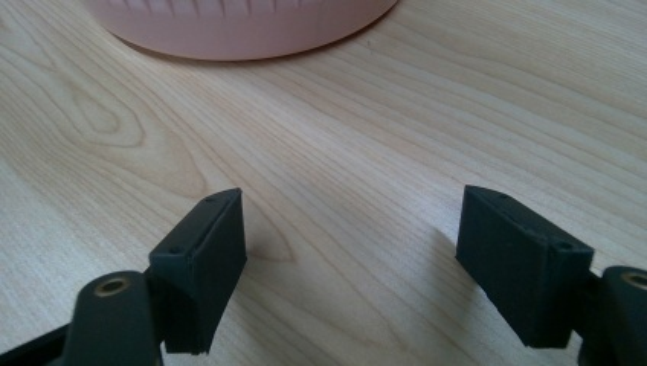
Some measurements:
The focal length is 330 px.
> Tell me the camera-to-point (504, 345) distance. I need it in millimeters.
90 millimetres.
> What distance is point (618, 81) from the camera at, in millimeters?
145 millimetres.
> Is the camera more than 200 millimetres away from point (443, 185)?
No.
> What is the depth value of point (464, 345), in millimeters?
91 millimetres.
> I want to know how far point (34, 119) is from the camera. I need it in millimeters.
134 millimetres.
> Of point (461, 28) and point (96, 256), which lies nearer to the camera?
Point (96, 256).
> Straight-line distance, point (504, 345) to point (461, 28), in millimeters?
144 millimetres.
